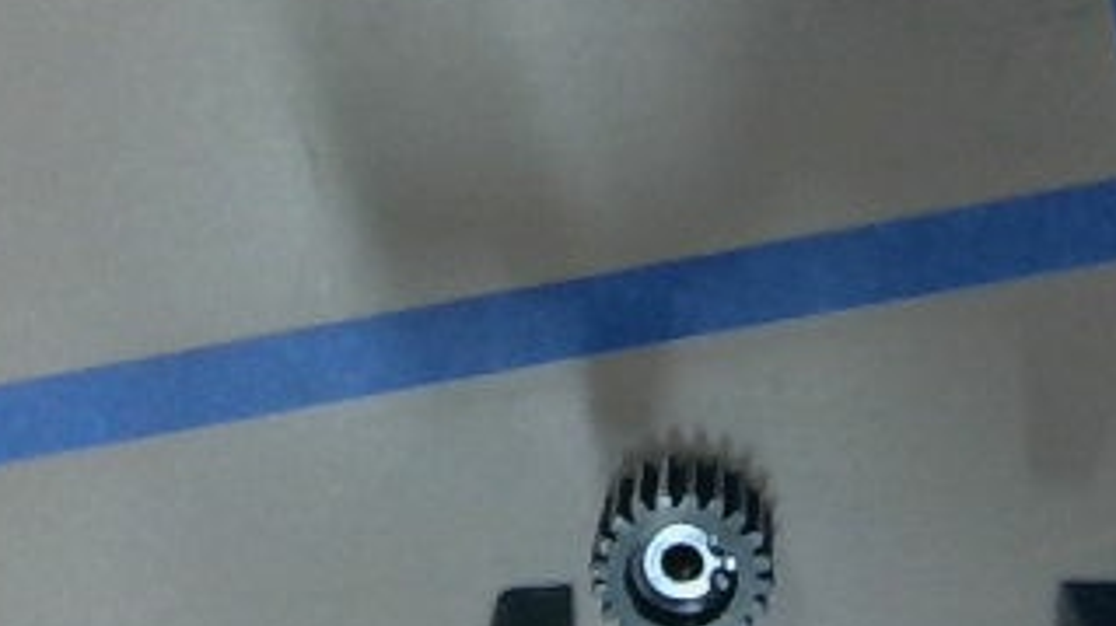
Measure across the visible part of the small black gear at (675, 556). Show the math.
Actual size ≈ 2.2 cm
Edges: (592, 556), (771, 556)
Size in the image = 771 − 592 = 179 px
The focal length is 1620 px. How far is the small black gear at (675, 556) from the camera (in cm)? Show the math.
Distance = focal length × actual size / size in the image = 1620 × 2.2 / 179 = 19.9 cm
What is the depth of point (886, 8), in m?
0.189
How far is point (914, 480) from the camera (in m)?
0.198
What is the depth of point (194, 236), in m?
0.196
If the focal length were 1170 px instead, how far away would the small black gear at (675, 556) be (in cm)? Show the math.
Distance = focal length × actual size / size in the image = 1170 × 2.2 / 179 = 14.4 cm
